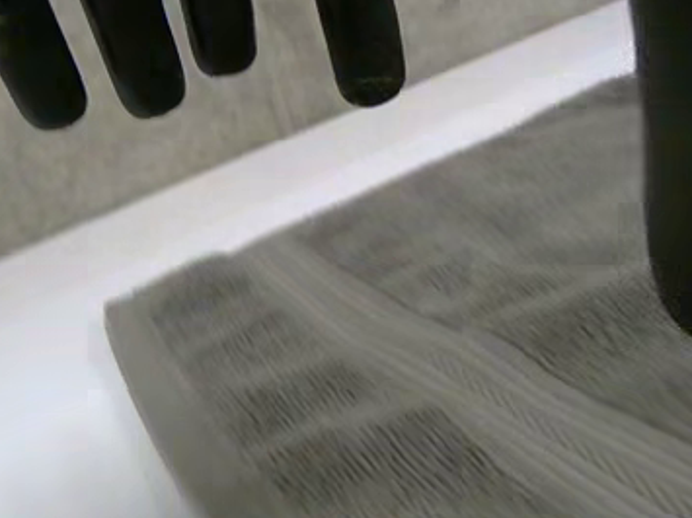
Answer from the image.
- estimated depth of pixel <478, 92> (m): 0.673
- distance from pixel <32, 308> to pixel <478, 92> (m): 0.411
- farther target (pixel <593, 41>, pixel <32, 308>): pixel <593, 41>
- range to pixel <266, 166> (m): 0.631
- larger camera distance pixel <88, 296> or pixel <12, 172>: pixel <12, 172>
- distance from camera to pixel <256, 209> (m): 0.538
